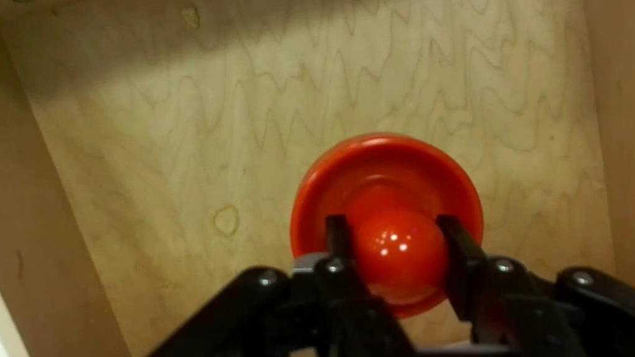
the spot at [325, 300] distance to camera (cm) ... 11.0
depth at the spot at [465, 127] (cm) ... 31.5
depth to the spot at [104, 29] (cm) ... 30.5
the spot at [380, 346] or the spot at [375, 20] in front ... spot at [380, 346]
